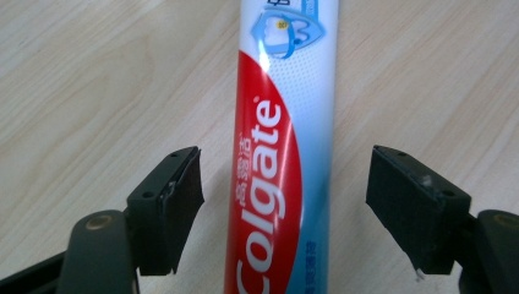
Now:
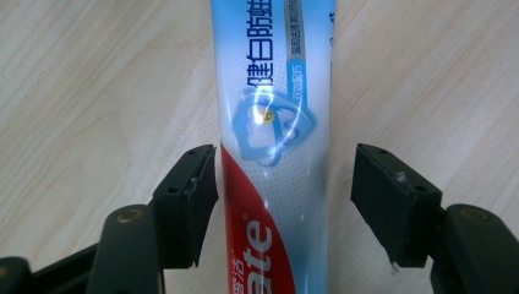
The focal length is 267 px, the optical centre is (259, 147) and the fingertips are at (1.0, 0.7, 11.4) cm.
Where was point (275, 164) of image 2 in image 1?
[288, 57]
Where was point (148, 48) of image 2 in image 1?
out of view
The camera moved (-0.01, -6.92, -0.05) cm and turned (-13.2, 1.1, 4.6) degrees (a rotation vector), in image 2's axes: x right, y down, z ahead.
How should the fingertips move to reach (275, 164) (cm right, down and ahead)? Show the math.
Match in image 1: (288, 57)
Lens distortion: small
With the camera's turn undone = (288, 57) rotated by (13.2, -1.1, -4.6) degrees = (275, -21)
Disparity in y = -21 − 164 = -185 px
Pixels from centre = -21 − 147 = -168 px
Depth = (focal length × move down − pixels from centre × move ahead) ÷ disparity = (267 × (-6.92) − (-168) × (-0.05)) ÷ (-185) = (-1847.64 − 8.4) ÷ (-185) = -1856.04 ÷ (-185) = 10.0 cm
Right of the camera = (x − centre x) × depth ÷ focal length = (275 − 259) × 10.0 ÷ 267 = 0.6 cm
Down from the camera = (y − centre y) × depth ÷ focal length = (164 − 147) × 10.0 ÷ 267 = 0.6 cm
From the fingertips = (right, down, depth) − fingertips = (0.6, 0.6, 10.0) − (1.0, 0.7, 11.4) = (-0.4, -0.1, -1.4) cm
Between the fingers? yes
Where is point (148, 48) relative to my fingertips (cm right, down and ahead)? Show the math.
Match in image 1: out of view, so can't triangulate
Depth by eye ≈ 12.7 cm
Right of the camera = (x − centre x) × depth ÷ focal length = (148 − 259) × 12.7 ÷ 267 = -5.3 cm
Down from the camera = (y − centre y) × depth ÷ focal length = (48 − 147) × 12.7 ÷ 267 = -4.7 cm
From the fingertips = (right, down, depth) − fingertips = (-5.3, -4.7, 12.7) − (1.0, 0.7, 11.4) = (-6.3, -5.4, 1.3) cm
Between the fingers? no
